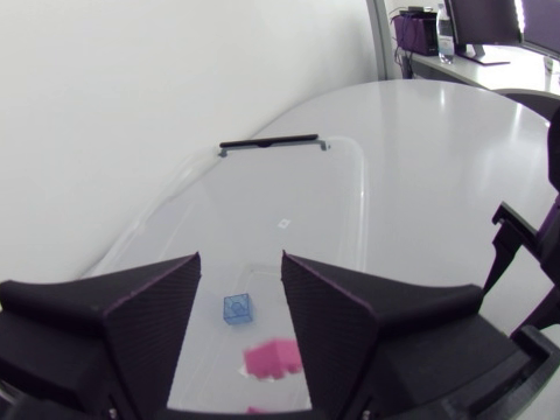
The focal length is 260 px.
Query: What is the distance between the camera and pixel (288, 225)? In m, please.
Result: Approx. 0.416 meters.
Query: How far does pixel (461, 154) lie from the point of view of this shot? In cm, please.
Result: Approx. 44.9 centimeters.
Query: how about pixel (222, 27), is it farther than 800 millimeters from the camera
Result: No.
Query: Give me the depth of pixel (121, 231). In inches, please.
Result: Approx. 18.7 inches.
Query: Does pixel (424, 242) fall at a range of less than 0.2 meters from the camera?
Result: No.
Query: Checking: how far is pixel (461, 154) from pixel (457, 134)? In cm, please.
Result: Approx. 8.8 centimeters.
